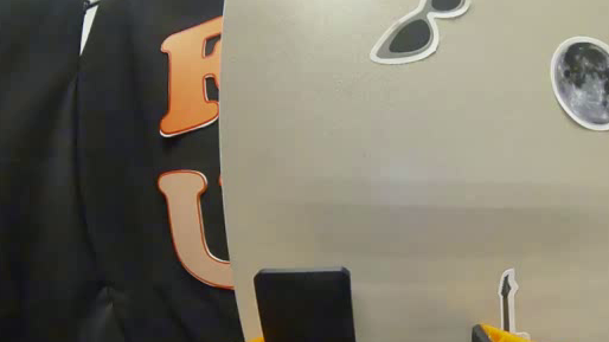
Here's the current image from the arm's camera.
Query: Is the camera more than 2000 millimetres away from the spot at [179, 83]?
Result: No.
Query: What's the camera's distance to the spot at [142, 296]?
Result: 1025 millimetres.
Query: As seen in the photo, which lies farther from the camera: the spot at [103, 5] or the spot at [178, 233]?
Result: The spot at [103, 5].
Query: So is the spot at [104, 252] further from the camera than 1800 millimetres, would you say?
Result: No.
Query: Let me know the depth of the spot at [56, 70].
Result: 1037 millimetres.
